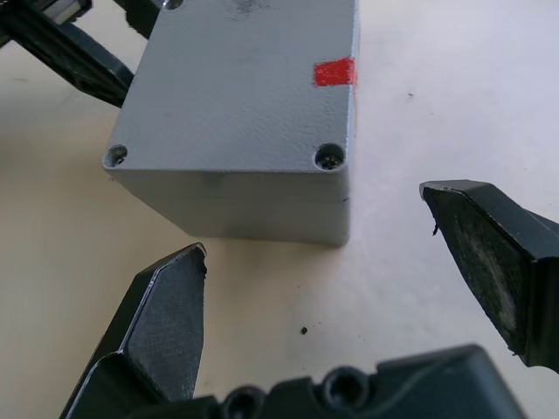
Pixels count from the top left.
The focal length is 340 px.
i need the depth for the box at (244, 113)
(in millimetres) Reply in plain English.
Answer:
The box at (244, 113) sits 99 millimetres from the camera.
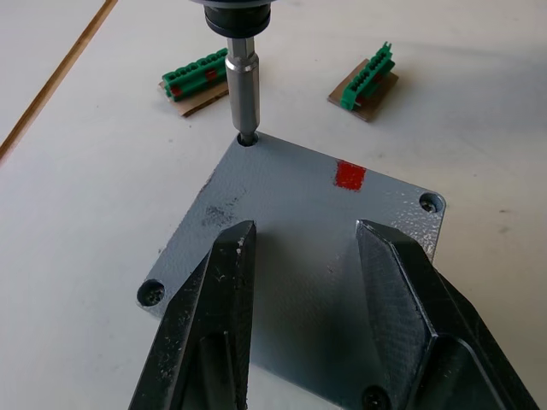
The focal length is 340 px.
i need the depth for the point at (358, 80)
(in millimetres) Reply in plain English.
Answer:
The point at (358, 80) sits 187 millimetres from the camera.
